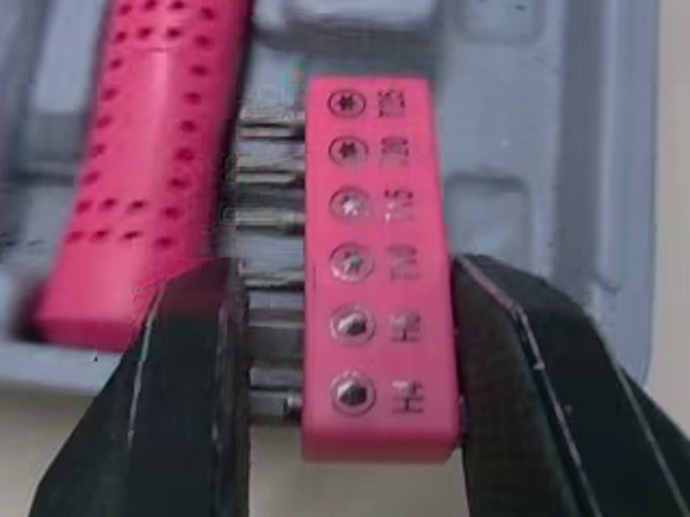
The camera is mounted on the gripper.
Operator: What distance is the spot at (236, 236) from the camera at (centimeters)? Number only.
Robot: 12.2
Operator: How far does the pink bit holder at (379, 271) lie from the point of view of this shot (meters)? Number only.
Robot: 0.098
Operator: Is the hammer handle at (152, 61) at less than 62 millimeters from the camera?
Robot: no
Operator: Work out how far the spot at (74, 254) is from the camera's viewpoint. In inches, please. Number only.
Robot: 4.6
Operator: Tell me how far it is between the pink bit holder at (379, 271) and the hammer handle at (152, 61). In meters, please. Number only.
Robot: 0.053
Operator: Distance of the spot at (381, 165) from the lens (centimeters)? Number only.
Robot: 11.1
